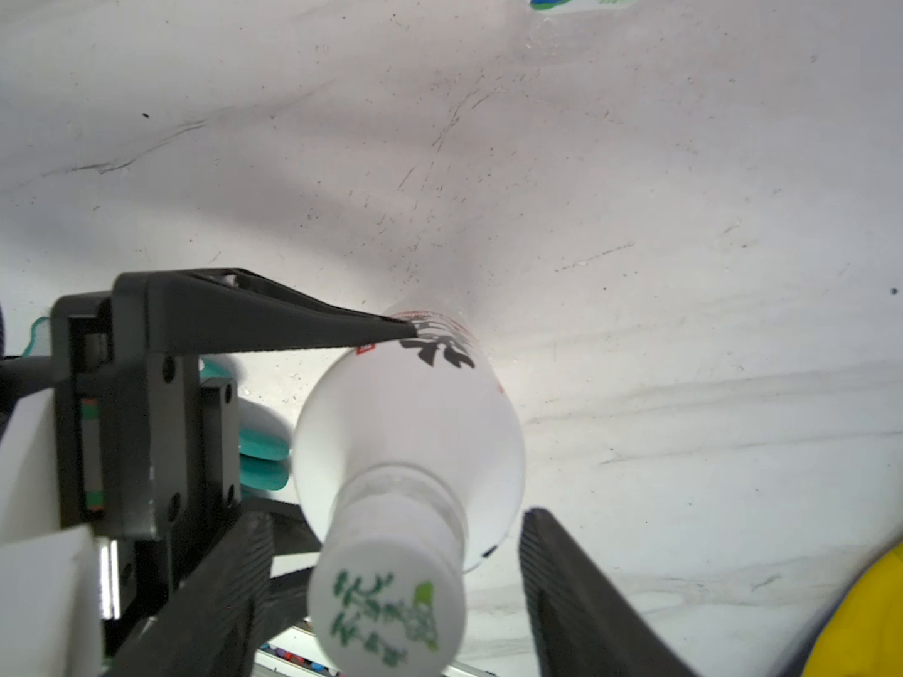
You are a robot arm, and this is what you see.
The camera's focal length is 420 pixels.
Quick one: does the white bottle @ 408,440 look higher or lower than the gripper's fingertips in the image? The white bottle @ 408,440 is higher in the image.
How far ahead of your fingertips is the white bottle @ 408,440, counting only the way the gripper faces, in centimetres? 2.1 centimetres ahead.
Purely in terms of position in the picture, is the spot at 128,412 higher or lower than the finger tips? In the picture, the spot at 128,412 appears higher than the finger tips.
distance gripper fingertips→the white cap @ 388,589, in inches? roughly 0.7 inches
